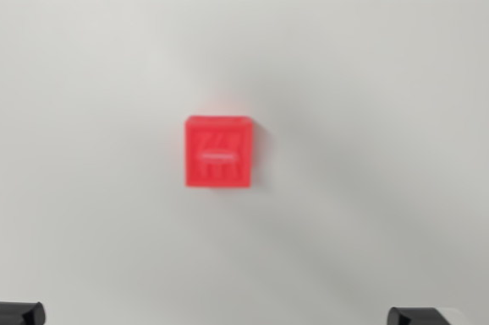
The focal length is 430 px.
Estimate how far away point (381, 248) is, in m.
0.430
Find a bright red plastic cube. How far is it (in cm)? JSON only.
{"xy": [219, 141], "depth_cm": 34.4}
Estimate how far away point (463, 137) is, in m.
0.399
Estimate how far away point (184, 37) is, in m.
0.374
